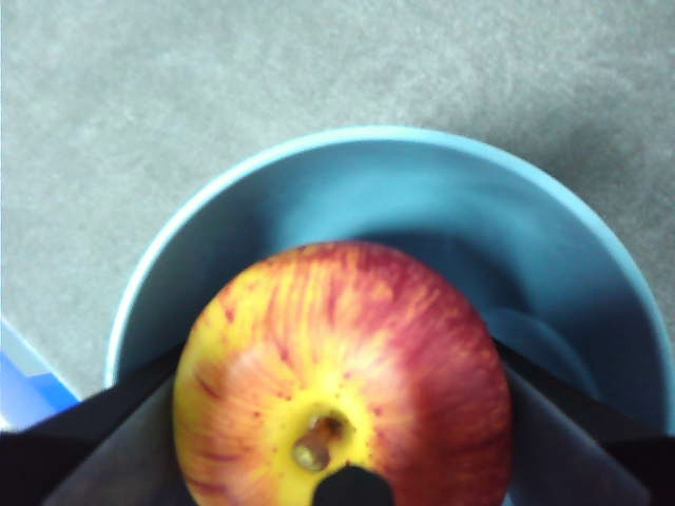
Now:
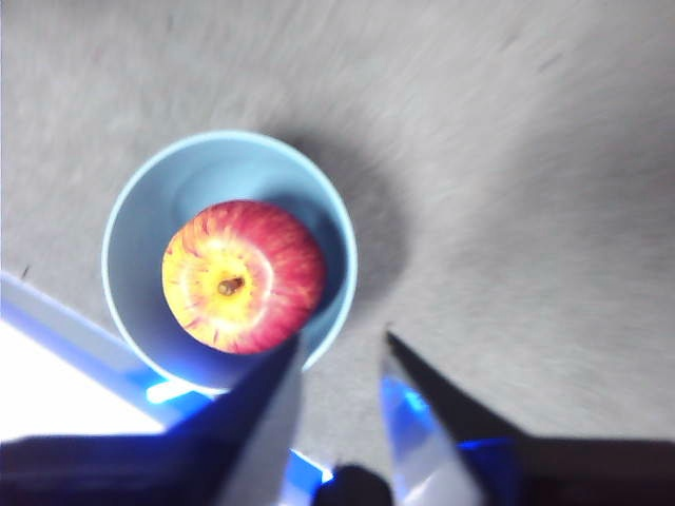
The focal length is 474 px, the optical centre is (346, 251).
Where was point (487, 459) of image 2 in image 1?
on the gripper
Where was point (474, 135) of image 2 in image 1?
out of view
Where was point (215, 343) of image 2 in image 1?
out of view
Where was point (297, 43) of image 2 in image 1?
out of view
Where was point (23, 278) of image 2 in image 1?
out of view
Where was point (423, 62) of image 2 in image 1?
out of view
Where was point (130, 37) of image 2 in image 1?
out of view
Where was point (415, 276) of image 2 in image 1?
hidden
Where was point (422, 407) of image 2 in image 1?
on the gripper
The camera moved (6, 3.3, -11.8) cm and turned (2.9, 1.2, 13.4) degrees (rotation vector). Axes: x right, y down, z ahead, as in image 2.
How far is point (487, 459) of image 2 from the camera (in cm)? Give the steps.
Match in image 1: it moves with the camera, so can't triangulate
Depth by eye: about 5.5 cm
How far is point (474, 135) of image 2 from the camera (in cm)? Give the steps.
Match in image 1: out of view, so can't triangulate
Depth by eye: about 25.9 cm
